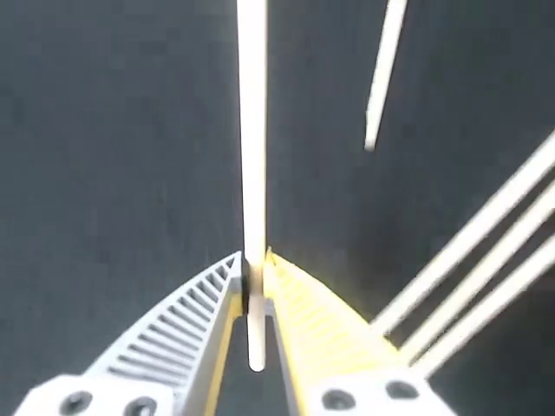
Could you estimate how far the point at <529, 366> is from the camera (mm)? That's 179 millimetres.
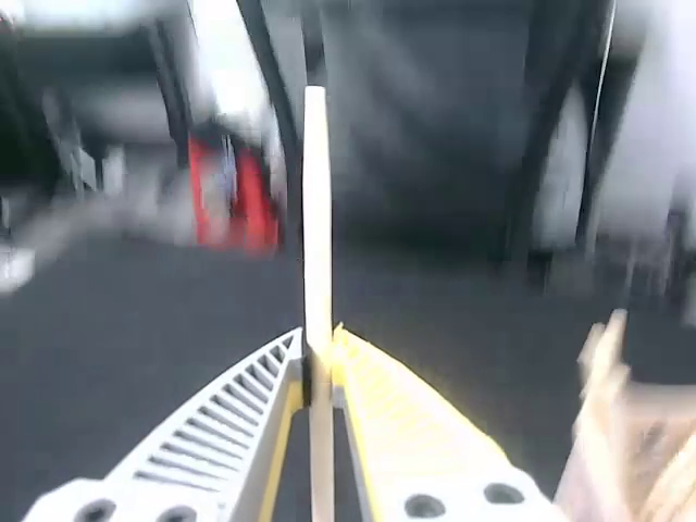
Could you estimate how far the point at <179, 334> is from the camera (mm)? That's 468 millimetres.
